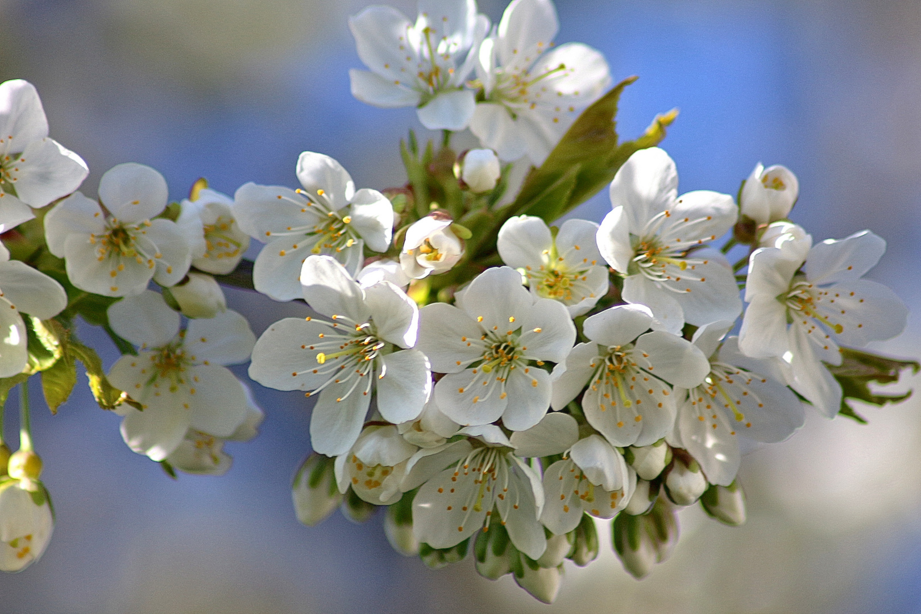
Measured from the camera, point (17, 348) is 5 inches away.
The distance from the camera to the unopened flower bud located at (315, 490) is 6 inches.
The open blossom facing camera located at (345, 355) has a depth from the camera of 5 inches.
The photo places the green leaf located at (584, 157) at a depth of 6 inches.
